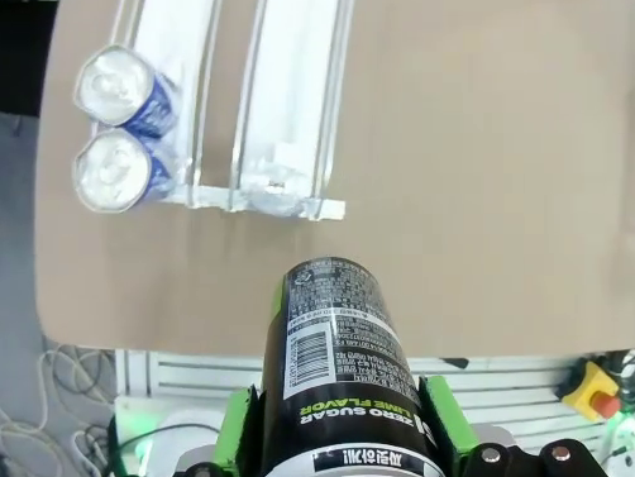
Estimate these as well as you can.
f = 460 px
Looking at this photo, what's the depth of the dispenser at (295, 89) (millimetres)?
407 mm
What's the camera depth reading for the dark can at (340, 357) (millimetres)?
133 mm
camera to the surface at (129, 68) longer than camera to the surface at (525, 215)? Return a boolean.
false
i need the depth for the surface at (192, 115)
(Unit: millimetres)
398 mm
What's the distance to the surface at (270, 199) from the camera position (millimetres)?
410 mm
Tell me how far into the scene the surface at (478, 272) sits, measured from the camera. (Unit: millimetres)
463 mm
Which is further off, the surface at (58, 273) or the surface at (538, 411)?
the surface at (538, 411)
